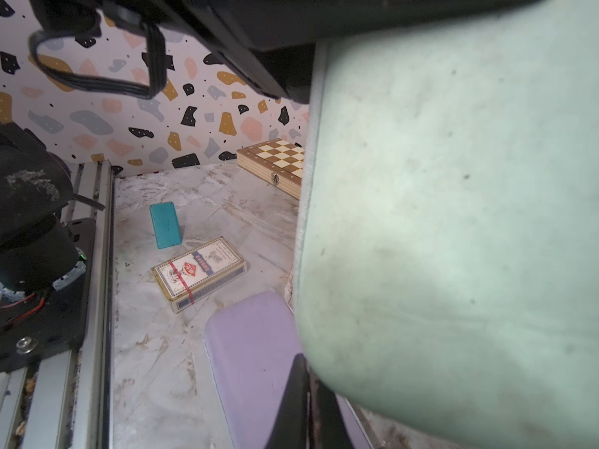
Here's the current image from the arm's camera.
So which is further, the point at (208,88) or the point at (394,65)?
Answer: The point at (208,88)
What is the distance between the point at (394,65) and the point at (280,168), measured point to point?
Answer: 42 centimetres
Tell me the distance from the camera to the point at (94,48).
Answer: 45 centimetres
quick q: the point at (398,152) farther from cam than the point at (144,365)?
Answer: No
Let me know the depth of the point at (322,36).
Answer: 7 centimetres
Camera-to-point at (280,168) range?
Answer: 48 centimetres
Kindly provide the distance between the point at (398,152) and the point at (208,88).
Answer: 60 centimetres
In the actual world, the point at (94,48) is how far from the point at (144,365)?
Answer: 50 centimetres
